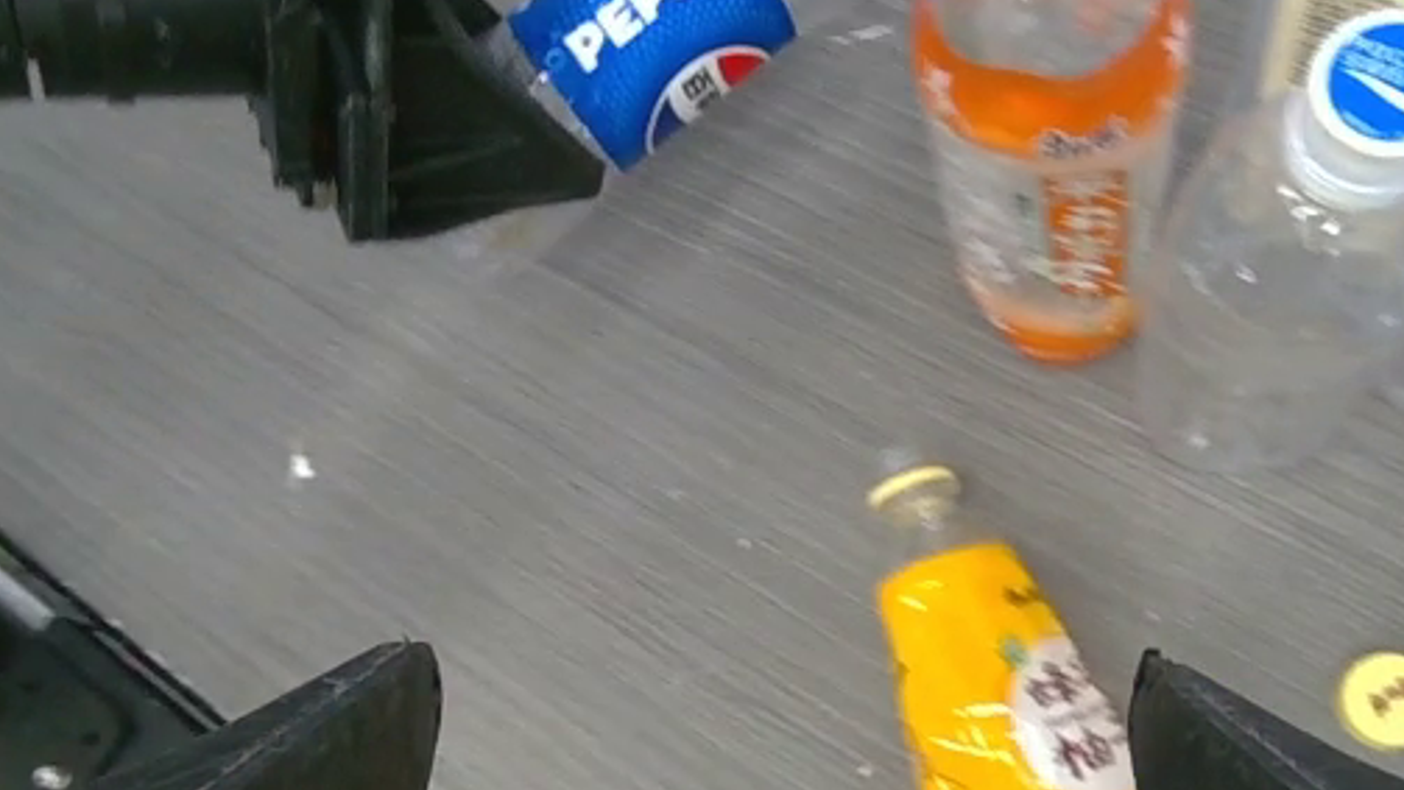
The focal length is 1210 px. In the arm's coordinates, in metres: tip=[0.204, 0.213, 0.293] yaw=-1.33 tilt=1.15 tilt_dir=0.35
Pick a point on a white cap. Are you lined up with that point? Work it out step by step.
White cap: at (1380, 113)
Going straight down, the gripper lands at: (964, 787)
Gap right in the picture ≈ 0.097 m
Gap up in the picture ≈ 0.111 m
Picture right, in the arm's axes = (cos(yaw), sin(yaw)) = (cos(-1.33), sin(-1.33)) = (0.238, -0.971)
Picture up, in the arm's axes = (-sin(yaw), cos(yaw)) = (0.971, 0.238)
Move = gap right × picture right + gap up × picture up = 0.097 × (0.238, -0.971) + 0.111 × (0.971, 0.238) = (0.131, -0.068) m
Goal = tip + move = (0.204, 0.213) + (0.131, -0.068) = (0.335, 0.145) m
Distance to move = √(0.131² + (-0.068)²) = 0.148 m
Lined up (within 0.02 m)? 0.148 ≥ 0.02, so no
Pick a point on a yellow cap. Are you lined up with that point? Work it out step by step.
Yellow cap: at (1388, 693)
Going straight down, the gripper lands at: (964, 787)
Gap right in the picture ≈ 0.131 m
Gap up in the picture ≈ 0.031 m
Picture right, in the arm's axes = (cos(yaw), sin(yaw)) = (cos(-1.33), sin(-1.33)) = (0.238, -0.971)
Picture up, in the arm's axes = (-sin(yaw), cos(yaw)) = (0.971, 0.238)
Move = gap right × picture right + gap up × picture up = 0.131 × (0.238, -0.971) + 0.031 × (0.971, 0.238) = (0.061, -0.120) m
Goal = tip + move = (0.204, 0.213) + (0.061, -0.120) = (0.265, 0.093) m
Distance to move = √(0.061² + (-0.120)²) = 0.135 m
Lined up (within 0.02 m)? 0.135 ≥ 0.02, so no
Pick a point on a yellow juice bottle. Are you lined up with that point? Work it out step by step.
Yellow juice bottle: at (1017, 741)
Going straight down, the gripper lands at: (964, 787)
Gap right in the picture ≈ 0.017 m
Gap up in the picture ≈ 0.013 m
Picture right, in the arm's axes = (cos(yaw), sin(yaw)) = (cos(-1.33), sin(-1.33)) = (0.238, -0.971)
Picture up, in the arm's axes = (-sin(yaw), cos(yaw)) = (0.971, 0.238)
Move = gap right × picture right + gap up × picture up = 0.017 × (0.238, -0.971) + 0.013 × (0.971, 0.238) = (0.017, -0.013) m
Goal = tip + move = (0.204, 0.213) + (0.017, -0.013) = (0.221, 0.200) m
Distance to move = √(0.017² + (-0.013)²) = 0.021 m
Lined up (within 0.02 m)? 0.021 ≥ 0.02, so no
